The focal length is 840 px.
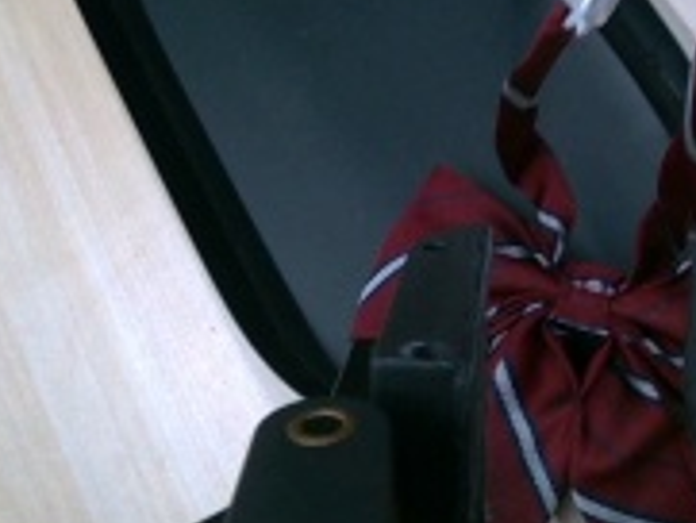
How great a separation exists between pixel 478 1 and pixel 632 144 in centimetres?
7.5

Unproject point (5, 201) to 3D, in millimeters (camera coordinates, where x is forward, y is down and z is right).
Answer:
(326, -22, -119)

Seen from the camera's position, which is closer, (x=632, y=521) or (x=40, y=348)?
(x=632, y=521)

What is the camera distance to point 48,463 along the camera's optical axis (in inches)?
11.61

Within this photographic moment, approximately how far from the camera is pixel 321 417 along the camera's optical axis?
0.073 metres

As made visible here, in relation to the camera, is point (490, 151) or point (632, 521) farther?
point (490, 151)

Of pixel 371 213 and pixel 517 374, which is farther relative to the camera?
pixel 371 213

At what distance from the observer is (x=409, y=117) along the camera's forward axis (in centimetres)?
28.1

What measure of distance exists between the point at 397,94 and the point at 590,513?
5.87 inches

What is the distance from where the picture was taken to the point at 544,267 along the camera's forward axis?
219 mm

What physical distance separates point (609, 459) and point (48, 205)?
8.54 inches

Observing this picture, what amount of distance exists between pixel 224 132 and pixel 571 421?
0.526 ft

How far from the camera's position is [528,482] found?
217 mm

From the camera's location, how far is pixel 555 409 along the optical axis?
21.4cm

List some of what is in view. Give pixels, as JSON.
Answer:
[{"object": "bow tie", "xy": [586, 348]}]

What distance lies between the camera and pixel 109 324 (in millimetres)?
300

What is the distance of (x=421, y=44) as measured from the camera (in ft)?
0.938

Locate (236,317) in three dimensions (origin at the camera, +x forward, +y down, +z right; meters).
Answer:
(0.285, 0.018, -0.034)
